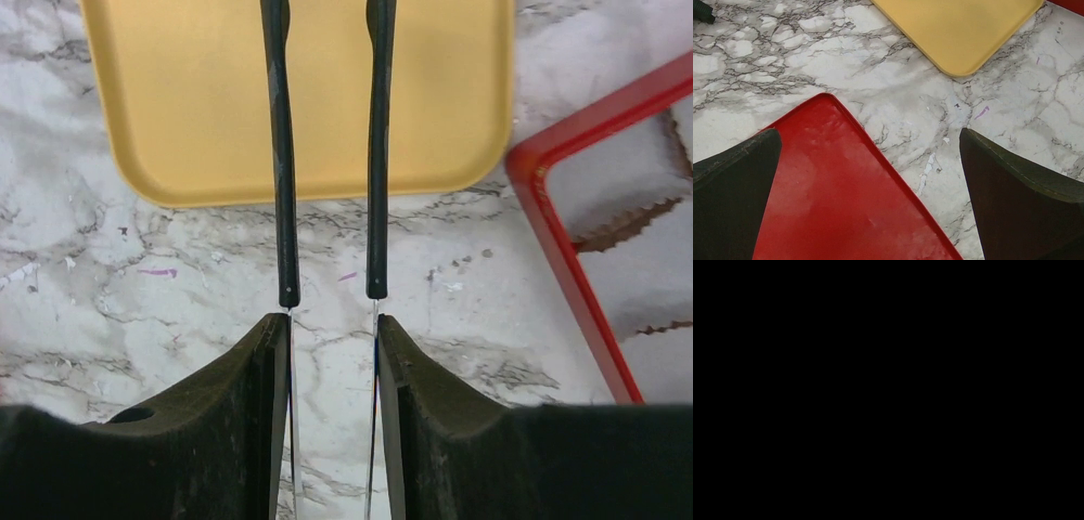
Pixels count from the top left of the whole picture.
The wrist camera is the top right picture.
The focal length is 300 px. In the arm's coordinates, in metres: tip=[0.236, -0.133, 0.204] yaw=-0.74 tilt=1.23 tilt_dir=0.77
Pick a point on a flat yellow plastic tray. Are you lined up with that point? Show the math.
Flat yellow plastic tray: pixel (975, 17)
Spot straight below the gripper: (846, 175)
Error right in the image ≈ 0.170 m
Error up in the image ≈ 0.215 m
Image right, in the arm's axes = (cos(yaw), sin(yaw)) = (cos(-0.74), sin(-0.74)) = (0.738, -0.674)
Image up, in the arm's axes = (-sin(yaw), cos(yaw)) = (0.674, 0.738)
Move = error right * image right + error up * image up = 0.170 * (0.738, -0.674) + 0.215 * (0.674, 0.738) = (0.270, 0.044) m
Goal = tip + move = (0.236, -0.133) + (0.270, 0.044) = (0.506, -0.089) m
Distance to move = sqrt(0.270^2 + 0.044^2) = 0.274 m
Lined up (within 0.02 m)? 0.274 >= 0.02, so no
